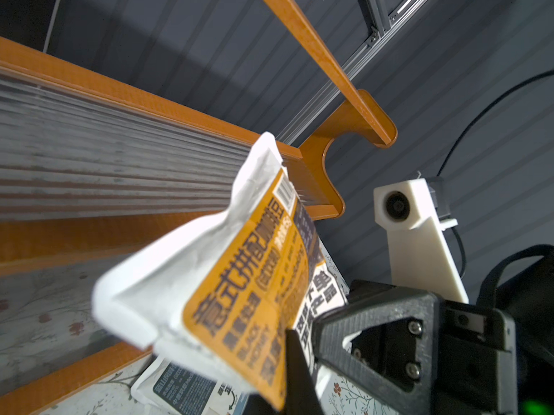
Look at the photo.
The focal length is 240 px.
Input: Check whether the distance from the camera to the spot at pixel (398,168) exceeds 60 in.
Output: No.
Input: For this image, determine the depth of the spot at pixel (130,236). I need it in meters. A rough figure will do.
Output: 0.14 m.
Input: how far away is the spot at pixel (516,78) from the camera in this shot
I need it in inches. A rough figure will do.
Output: 20 in.
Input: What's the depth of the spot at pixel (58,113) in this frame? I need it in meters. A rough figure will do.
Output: 0.16 m.
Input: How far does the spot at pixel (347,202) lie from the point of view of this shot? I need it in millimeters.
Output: 716 mm.
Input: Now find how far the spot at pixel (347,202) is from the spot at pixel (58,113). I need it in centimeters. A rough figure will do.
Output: 66 cm.
